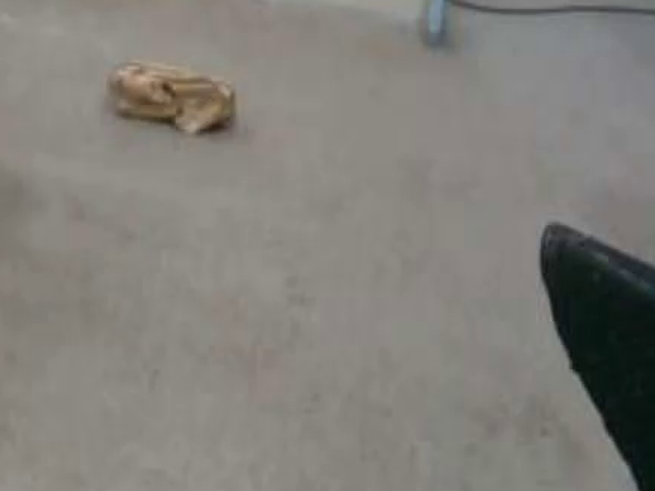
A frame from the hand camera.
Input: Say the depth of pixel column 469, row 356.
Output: 30 inches
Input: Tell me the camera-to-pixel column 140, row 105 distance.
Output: 41 inches
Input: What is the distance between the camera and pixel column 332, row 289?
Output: 32 inches
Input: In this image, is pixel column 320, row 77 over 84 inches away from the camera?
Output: No
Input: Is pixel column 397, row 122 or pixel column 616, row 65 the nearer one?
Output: Pixel column 397, row 122
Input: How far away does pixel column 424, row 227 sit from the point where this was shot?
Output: 38 inches
